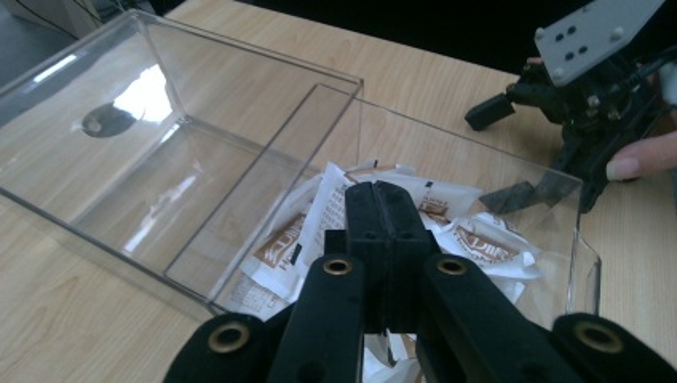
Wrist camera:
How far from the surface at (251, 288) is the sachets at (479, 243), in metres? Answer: Looks like 0.14 metres.
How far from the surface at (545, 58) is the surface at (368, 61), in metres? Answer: Looks like 0.21 metres.
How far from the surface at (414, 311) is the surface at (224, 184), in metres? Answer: Looks like 0.25 metres.
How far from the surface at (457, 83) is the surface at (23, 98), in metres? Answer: Looks like 0.37 metres.
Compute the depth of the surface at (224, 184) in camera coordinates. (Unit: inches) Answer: Somewhere near 12 inches.
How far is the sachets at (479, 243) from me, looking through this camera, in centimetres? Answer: Somewhere near 20 centimetres.
